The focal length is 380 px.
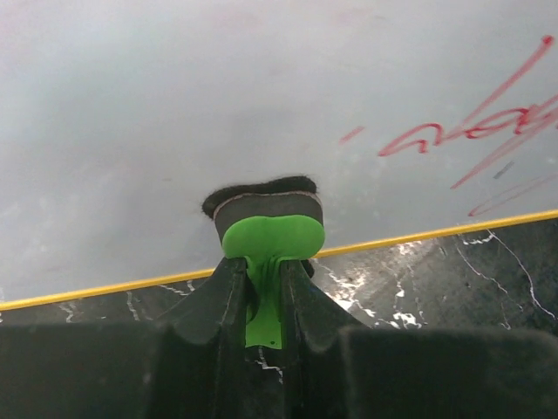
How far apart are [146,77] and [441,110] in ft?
0.267

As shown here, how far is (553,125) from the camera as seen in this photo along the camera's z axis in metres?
0.122

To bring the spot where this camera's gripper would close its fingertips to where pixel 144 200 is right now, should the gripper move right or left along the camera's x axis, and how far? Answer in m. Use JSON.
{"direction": "left", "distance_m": 0.038}

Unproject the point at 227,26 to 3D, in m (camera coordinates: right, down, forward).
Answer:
(-0.011, -0.039, 0.079)

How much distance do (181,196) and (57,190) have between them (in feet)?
0.123

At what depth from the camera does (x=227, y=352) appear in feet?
0.235

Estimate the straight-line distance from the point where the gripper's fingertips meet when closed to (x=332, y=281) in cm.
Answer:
5.5

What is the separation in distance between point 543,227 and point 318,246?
14.0cm

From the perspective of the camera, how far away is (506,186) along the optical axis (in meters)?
0.152

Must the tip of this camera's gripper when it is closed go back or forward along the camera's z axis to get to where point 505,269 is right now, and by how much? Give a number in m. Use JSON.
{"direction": "forward", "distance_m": 0.044}

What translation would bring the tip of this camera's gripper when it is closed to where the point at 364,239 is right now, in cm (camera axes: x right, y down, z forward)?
(4.5, -0.5, 2.3)

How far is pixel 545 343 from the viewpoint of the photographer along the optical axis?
0.033 metres

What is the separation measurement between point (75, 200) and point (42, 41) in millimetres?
56

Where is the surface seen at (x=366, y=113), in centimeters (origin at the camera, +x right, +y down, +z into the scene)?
(2.5, -2.7, 10.7)

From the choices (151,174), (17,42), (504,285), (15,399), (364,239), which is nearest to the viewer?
(15,399)

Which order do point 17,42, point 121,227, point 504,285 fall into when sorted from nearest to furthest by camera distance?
1. point 17,42
2. point 121,227
3. point 504,285

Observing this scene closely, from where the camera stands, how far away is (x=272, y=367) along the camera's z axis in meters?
0.186

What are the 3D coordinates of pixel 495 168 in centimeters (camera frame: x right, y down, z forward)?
(7.9, -1.5, 14.0)

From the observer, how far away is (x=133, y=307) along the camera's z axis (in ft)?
0.606

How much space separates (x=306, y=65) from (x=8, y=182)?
0.091m

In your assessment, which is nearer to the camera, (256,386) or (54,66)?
(54,66)

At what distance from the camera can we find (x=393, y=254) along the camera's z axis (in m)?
0.191

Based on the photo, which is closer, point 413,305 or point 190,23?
point 190,23

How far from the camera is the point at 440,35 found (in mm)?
89

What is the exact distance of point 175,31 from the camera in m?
0.078

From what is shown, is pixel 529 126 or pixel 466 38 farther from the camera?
pixel 529 126

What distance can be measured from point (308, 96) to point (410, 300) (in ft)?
0.434
